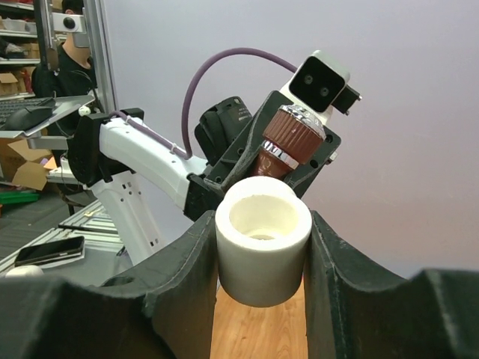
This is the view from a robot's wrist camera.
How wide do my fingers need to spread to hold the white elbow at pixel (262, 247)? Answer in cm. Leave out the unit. 3.1
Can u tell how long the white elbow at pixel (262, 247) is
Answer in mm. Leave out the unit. 50
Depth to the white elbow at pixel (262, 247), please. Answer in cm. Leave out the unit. 10.6
